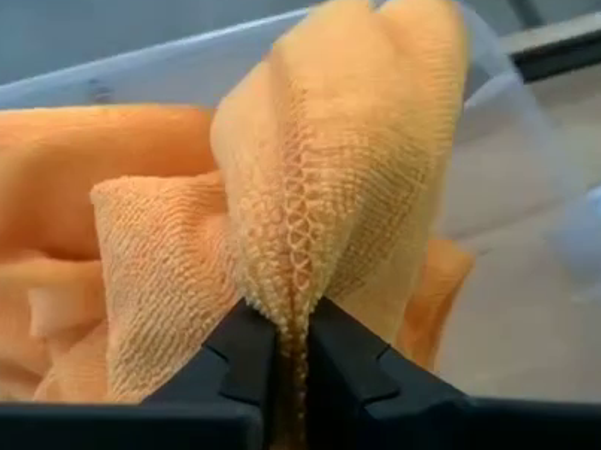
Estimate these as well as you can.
Query: How far does the surface at (82, 39) lie from the point of view of this shot?
Result: 127.0 centimetres
Query: What's the camera's distance to the surface at (476, 255)?
Result: 34.2 centimetres
Query: Can you measure the surface at (542, 370) to the surface at (554, 343)?
Result: 2.0 centimetres
